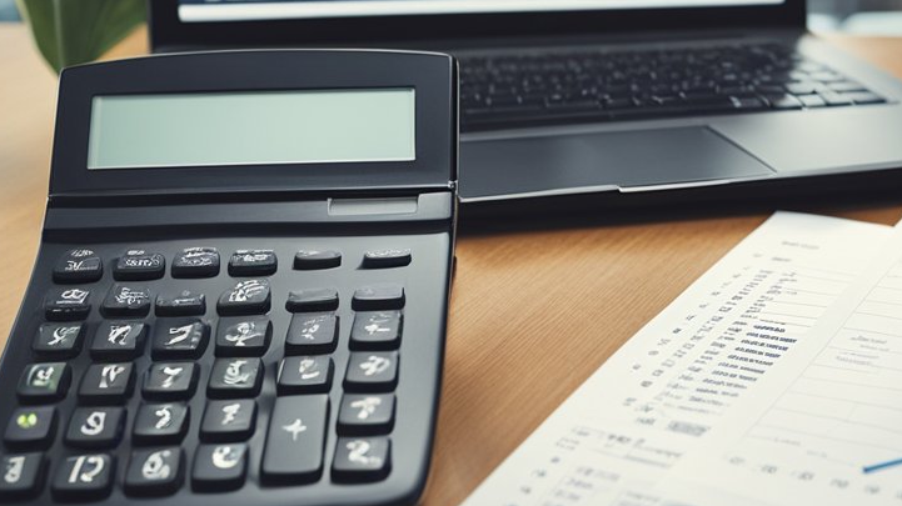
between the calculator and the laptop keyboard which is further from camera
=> the laptop keyboard
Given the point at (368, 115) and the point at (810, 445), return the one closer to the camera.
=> the point at (810, 445)
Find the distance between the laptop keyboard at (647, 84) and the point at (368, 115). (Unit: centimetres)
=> 23 cm
